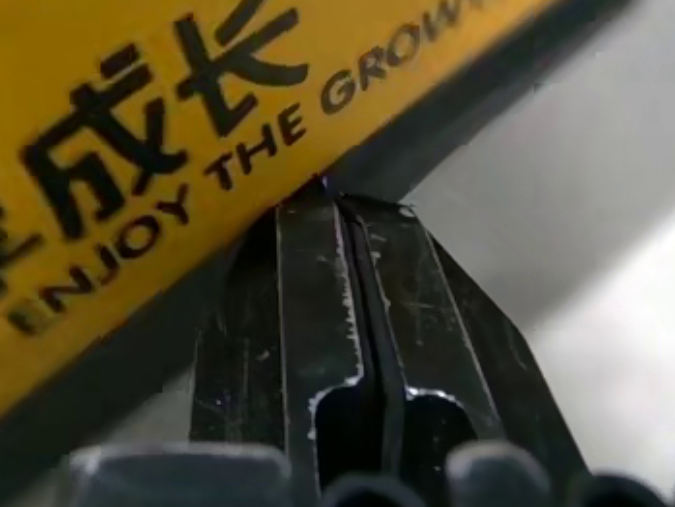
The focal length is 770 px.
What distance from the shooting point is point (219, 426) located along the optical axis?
63 mm

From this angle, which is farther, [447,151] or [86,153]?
[447,151]

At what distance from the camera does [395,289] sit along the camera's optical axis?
0.241 ft

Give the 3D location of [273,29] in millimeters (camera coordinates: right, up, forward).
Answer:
(-6, 20, 66)

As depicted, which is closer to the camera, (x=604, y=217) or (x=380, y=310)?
(x=380, y=310)

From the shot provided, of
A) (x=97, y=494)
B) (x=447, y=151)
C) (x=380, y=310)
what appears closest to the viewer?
(x=97, y=494)

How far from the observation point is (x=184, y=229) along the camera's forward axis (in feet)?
0.250

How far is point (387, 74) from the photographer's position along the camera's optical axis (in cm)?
8.0

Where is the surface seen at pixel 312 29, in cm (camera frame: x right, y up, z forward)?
(-0.2, 2.1, 6.9)

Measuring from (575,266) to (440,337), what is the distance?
2.45 inches

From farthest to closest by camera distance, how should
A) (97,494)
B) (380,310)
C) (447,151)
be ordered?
1. (447,151)
2. (380,310)
3. (97,494)

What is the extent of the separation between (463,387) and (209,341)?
0.024 meters

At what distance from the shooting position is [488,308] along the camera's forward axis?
0.236 feet

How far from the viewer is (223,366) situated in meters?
0.068

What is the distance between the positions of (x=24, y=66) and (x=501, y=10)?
54mm

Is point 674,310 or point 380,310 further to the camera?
point 674,310

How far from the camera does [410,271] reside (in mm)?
76

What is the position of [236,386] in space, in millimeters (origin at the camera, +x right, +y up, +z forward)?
(-9, -11, 66)

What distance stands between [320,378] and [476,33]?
45 millimetres

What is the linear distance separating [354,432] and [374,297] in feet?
0.044

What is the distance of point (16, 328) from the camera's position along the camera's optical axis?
7.2 cm

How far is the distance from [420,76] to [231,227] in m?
0.027

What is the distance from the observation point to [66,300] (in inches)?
2.88
